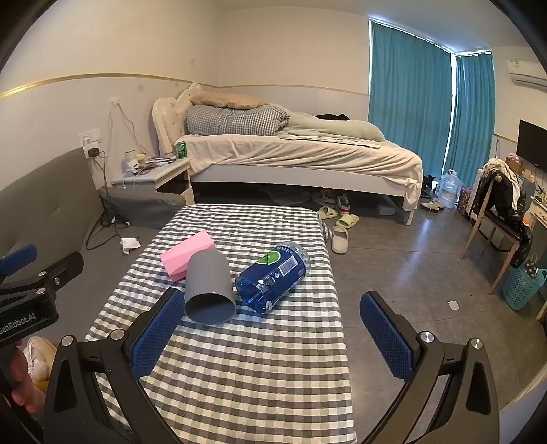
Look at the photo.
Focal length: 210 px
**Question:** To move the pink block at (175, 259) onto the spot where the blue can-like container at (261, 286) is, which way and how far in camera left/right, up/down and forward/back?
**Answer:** Right by 14.5 centimetres, down by 2.3 centimetres, back by 5.4 centimetres.

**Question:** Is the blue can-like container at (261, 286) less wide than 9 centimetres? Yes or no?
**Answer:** Yes.

